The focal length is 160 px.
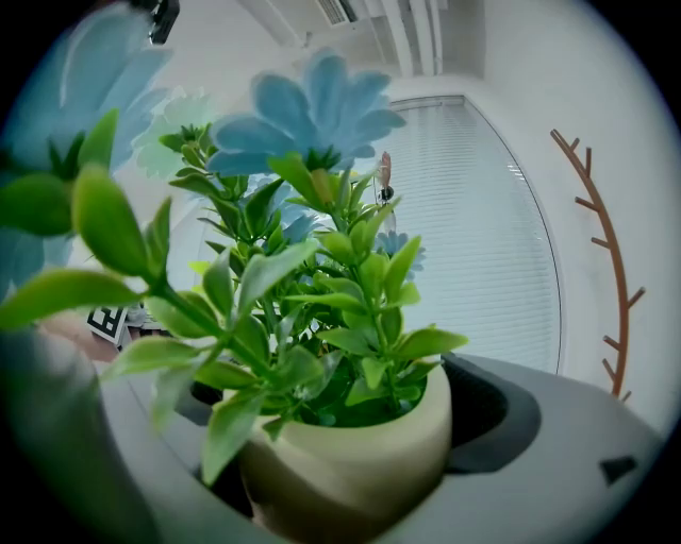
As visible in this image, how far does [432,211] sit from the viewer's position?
0.526 meters

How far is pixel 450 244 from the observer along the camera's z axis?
0.494 meters

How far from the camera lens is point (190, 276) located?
3.309 feet

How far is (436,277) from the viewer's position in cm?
49.8

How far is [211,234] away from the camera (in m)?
0.975

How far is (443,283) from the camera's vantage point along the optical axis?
0.490 metres

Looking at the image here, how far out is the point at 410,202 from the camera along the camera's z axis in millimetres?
559

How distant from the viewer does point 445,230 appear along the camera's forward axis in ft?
1.656

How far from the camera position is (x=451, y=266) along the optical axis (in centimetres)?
48.7
